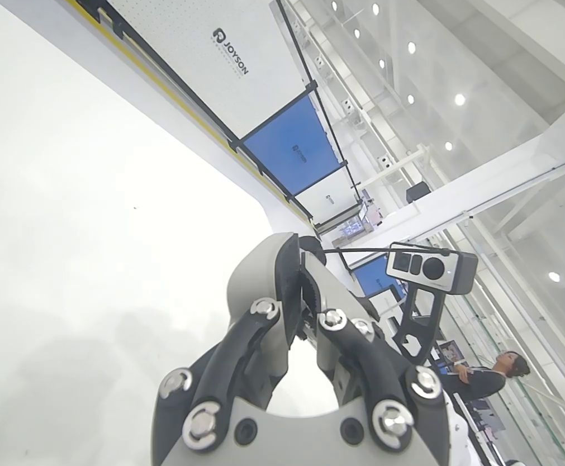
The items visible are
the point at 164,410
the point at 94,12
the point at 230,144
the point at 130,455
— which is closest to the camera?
the point at 164,410

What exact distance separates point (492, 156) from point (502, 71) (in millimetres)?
1226

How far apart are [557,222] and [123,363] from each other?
529.6cm

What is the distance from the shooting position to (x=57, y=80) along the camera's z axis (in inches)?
12.40

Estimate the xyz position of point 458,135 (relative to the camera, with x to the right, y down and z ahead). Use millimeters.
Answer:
(3199, -1769, 4487)

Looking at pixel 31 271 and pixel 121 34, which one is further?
pixel 121 34

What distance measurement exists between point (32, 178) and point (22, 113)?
75mm

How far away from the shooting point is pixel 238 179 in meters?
2.447

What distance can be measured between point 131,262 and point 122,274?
19mm

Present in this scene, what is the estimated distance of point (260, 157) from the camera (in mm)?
2922

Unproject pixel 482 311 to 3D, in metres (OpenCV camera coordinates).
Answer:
(4.132, 1.611, 4.803)

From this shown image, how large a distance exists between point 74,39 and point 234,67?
0.992 m

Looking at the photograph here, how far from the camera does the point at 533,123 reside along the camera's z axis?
3.200 meters

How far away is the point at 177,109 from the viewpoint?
1993 millimetres

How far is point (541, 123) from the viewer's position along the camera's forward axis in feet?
10.188

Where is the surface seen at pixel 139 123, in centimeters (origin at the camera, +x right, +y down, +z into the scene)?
(-21.9, -16.7, 41.3)

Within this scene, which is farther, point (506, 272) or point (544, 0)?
point (506, 272)

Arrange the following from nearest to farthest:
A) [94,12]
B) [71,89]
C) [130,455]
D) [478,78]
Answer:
[130,455] < [71,89] < [94,12] < [478,78]

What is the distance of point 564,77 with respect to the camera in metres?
2.594

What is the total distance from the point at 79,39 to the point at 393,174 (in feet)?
18.014

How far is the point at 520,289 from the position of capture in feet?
14.017

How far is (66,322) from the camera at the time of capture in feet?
0.645

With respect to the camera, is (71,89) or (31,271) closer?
(31,271)
